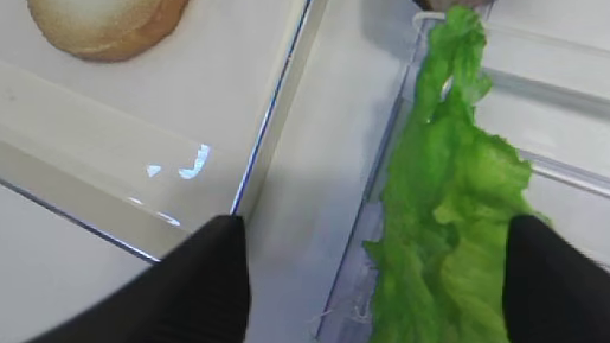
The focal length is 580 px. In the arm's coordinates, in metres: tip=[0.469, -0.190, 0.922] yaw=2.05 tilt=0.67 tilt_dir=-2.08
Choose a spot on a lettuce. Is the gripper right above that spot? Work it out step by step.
Lettuce: pixel (456, 216)
Where the gripper would land: (437, 272)
Error right in the image ≈ 0.009 m
Error up in the image ≈ 0.015 m
Image right, in the arm's axes = (cos(yaw), sin(yaw)) = (cos(2.05), sin(2.05)) = (-0.461, 0.887)
Image up, in the arm's axes = (-sin(yaw), cos(yaw)) = (-0.887, -0.461)
Move = error right × image right + error up × image up = 0.009 × (-0.461, 0.887) + 0.015 × (-0.887, -0.461) = (-0.017, 0.001) m
New position = tip + move = (0.469, -0.190) + (-0.017, 0.001) = (0.452, -0.189) m
Length of the move = √((-0.017)² + 0.001²) = 0.017 m
Lined up (within 0.02 m)? 0.017 < 0.02, so yes
